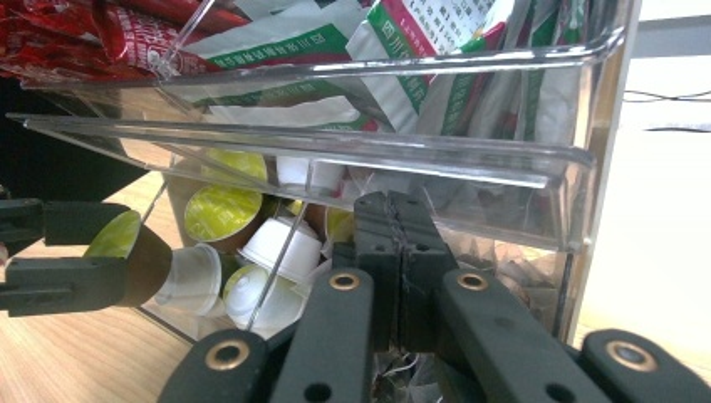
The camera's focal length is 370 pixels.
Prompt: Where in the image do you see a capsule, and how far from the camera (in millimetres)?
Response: (113, 234), 191 millimetres

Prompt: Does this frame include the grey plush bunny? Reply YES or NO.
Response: NO.

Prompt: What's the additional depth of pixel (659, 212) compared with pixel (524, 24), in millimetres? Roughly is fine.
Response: Just about 197 millimetres.

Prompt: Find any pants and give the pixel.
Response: The camera can't see the pants from here.

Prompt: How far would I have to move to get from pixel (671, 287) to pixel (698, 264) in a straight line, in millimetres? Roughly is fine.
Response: 30 millimetres

